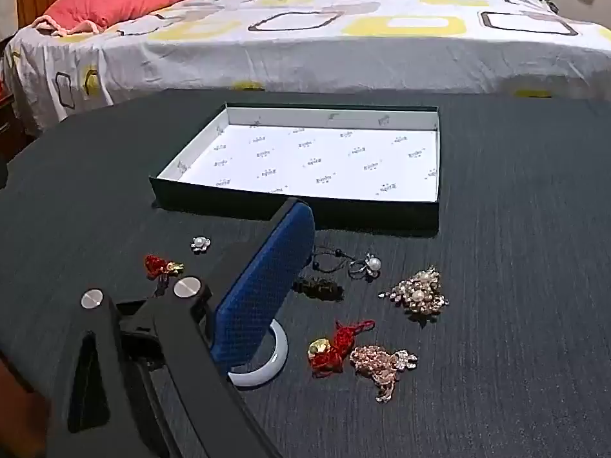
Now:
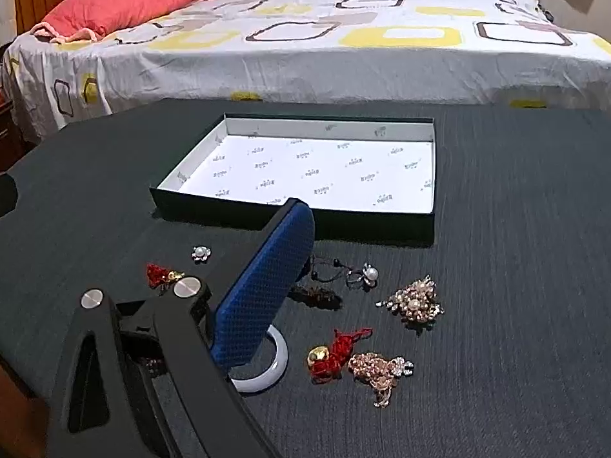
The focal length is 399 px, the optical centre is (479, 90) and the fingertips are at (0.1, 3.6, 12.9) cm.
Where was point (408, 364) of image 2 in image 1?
[411, 357]
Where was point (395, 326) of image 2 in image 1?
[398, 318]
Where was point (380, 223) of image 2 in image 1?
[384, 212]
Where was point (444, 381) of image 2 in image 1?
[448, 375]
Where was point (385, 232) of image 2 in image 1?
[388, 221]
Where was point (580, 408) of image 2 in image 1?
[588, 403]
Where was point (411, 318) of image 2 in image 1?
[415, 310]
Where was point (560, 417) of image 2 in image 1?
[567, 413]
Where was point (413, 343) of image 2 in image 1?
[416, 335]
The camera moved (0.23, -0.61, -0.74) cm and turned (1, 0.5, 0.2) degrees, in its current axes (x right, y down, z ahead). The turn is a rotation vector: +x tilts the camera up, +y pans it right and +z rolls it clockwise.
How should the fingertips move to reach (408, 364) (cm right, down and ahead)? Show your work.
In image 1: (411, 357)
Lens distortion: too large to triangulate
Depth ≈ 23.0 cm
Right of the camera ≈ -5.0 cm
Down from the camera ≈ 19.4 cm
From the fingertips = (right, down, depth) − fingertips = (-5.0, 19.4, 23.0) − (0.1, 3.6, 12.9) = (-5.1, 15.8, 10.1) cm
Would closing now pinch that exact spot? no
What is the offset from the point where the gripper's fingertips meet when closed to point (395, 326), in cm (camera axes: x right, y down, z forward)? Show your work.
In image 1: (398, 318)
Lens distortion: too large to triangulate
Depth ≈ 26.5 cm
Right of the camera ≈ -6.5 cm
Down from the camera ≈ 18.3 cm
From the fingertips = (right, down, depth) − fingertips = (-6.5, 18.3, 26.5) − (0.1, 3.6, 12.9) = (-6.6, 14.7, 13.6) cm
Would closing now pinch that exact spot? no
